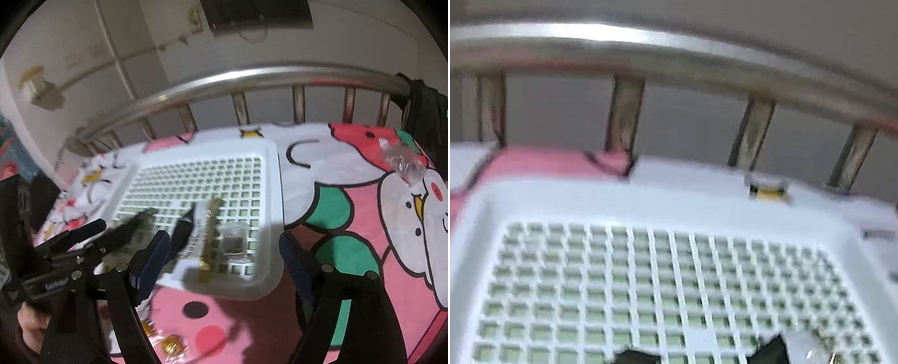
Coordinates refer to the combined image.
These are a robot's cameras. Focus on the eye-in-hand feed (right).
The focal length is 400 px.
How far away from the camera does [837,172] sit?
1.586 feet

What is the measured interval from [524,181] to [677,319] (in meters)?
0.156

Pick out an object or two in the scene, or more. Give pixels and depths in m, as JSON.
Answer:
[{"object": "basket", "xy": [451, 315], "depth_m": 0.184}]

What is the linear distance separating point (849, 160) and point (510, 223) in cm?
39.3

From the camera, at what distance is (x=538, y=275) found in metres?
0.241

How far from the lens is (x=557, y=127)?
1.438 meters

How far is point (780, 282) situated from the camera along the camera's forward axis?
0.924 ft

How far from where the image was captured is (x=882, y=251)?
1.192 feet

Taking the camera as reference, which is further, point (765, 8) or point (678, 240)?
point (765, 8)

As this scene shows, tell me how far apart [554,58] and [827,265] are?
0.995ft

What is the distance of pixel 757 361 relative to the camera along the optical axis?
205mm

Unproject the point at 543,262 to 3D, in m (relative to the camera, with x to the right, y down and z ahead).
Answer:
(-0.088, 0.050, 0.252)

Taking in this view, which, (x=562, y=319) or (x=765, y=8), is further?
(x=765, y=8)

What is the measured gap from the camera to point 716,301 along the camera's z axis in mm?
252

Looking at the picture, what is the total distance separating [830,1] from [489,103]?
4.540ft

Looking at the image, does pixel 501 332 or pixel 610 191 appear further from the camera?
pixel 610 191

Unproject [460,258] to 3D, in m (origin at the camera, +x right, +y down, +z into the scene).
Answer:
(-0.128, 0.038, 0.210)

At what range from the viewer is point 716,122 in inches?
58.93
